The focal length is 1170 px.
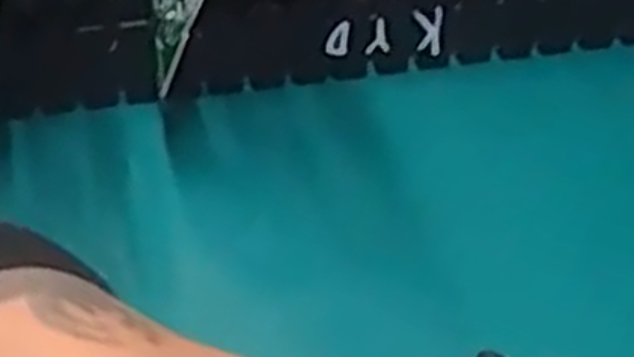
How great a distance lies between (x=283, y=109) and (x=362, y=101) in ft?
0.091

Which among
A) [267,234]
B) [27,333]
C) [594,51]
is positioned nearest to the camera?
[27,333]

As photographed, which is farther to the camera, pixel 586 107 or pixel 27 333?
pixel 586 107

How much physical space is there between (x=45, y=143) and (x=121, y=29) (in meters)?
0.049

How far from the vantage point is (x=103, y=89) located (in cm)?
41.5

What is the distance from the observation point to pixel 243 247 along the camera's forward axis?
0.395 meters

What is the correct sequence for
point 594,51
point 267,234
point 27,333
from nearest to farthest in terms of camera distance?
point 27,333
point 267,234
point 594,51

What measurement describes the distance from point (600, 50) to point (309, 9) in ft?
0.362

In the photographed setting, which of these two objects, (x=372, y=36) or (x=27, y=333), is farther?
(x=372, y=36)

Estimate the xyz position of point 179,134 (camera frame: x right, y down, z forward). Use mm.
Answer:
(-48, -15, 409)

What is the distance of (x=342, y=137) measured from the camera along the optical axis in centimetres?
40.0

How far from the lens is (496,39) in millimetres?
433

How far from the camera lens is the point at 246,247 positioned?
39.5cm

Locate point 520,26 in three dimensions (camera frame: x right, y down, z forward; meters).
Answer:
(0.074, -0.055, 0.429)

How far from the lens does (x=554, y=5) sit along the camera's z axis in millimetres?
425

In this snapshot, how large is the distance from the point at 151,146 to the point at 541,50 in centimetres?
15.0

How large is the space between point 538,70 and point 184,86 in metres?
0.129

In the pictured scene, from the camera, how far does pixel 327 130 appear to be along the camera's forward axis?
0.402 m

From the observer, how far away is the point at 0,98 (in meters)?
0.416

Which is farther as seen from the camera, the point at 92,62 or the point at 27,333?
the point at 92,62

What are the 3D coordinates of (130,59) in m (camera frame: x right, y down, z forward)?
(-0.065, -0.042, 0.407)

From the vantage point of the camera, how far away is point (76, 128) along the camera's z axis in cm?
41.5

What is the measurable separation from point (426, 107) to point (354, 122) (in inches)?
1.19
